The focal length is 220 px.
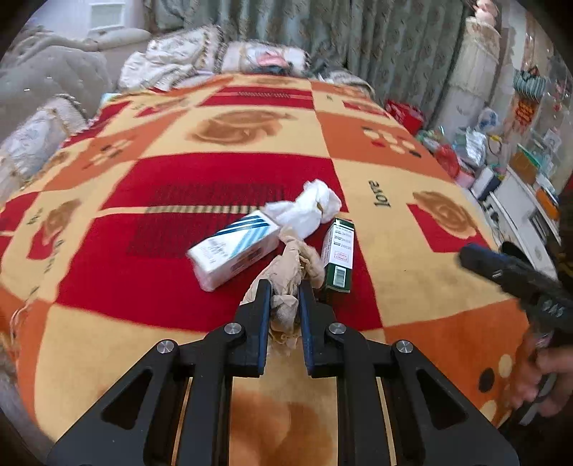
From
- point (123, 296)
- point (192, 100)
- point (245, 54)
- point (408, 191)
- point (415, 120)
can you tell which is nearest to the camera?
point (123, 296)

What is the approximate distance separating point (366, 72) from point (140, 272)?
223.4 centimetres

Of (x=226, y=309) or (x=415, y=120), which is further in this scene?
(x=415, y=120)

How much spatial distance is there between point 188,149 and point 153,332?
278 mm

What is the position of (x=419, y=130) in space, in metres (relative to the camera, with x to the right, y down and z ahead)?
(1.461, -1.113, 1.840)

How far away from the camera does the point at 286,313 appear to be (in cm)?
10.9

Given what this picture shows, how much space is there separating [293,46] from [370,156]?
161.5 centimetres

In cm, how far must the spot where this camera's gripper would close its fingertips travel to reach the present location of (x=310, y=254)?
3.0

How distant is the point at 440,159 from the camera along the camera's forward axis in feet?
4.928

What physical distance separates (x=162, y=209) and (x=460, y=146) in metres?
2.364

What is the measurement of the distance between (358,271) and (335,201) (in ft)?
0.248

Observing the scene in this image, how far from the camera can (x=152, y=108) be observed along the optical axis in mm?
537

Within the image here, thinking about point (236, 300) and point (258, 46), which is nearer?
point (236, 300)

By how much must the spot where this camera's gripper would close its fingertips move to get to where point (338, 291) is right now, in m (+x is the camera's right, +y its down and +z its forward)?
(0.041, 0.007, 0.024)

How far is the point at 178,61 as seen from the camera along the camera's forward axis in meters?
1.108

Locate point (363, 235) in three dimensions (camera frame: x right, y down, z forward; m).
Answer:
(0.086, 0.001, 0.228)

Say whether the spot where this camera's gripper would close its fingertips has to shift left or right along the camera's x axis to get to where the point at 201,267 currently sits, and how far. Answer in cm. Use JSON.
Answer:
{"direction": "left", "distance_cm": 5.9}

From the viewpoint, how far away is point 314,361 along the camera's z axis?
0.066 metres

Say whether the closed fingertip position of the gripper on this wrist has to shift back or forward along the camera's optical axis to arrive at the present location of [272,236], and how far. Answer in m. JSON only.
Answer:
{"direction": "forward", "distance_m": 0.050}

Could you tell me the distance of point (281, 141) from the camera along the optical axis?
13.73 inches

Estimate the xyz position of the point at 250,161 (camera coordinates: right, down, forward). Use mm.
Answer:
(-46, -103, 298)

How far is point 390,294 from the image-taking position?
18.2 cm

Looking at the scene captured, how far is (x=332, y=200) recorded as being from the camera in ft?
0.725

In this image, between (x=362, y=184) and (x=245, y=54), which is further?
(x=245, y=54)

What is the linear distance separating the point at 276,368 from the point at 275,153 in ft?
0.934

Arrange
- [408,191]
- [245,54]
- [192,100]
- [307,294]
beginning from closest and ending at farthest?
[307,294] → [408,191] → [192,100] → [245,54]

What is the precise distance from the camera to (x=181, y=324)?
0.144 metres
